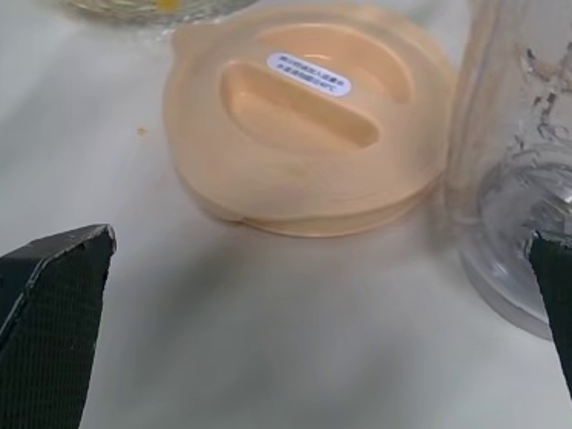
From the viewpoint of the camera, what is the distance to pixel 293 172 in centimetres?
23.2

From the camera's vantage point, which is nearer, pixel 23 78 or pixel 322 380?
pixel 322 380

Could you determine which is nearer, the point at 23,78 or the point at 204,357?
the point at 204,357

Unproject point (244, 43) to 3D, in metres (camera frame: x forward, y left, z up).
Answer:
(0.278, 0.019, 0.078)

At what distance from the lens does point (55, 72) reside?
29.5cm

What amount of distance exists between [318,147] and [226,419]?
11.5cm

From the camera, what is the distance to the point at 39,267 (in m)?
0.07

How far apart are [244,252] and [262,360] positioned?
1.79 inches

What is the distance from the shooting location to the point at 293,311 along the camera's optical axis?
0.22m

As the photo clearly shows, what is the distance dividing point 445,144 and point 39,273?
207mm

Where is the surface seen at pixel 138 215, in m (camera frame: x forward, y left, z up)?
(0.245, 0.060, 0.000)

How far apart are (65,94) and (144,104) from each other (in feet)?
0.13

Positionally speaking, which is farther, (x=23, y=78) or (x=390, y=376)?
(x=23, y=78)

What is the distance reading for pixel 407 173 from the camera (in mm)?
241

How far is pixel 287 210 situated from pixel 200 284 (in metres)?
0.04

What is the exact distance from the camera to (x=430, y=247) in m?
0.24

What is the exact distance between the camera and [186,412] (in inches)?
7.81

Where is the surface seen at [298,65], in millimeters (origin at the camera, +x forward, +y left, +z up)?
(266, -5, 65)

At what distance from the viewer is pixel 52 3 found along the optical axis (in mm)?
327

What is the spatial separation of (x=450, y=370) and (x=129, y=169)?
5.93 inches

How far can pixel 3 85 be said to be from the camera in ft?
0.94
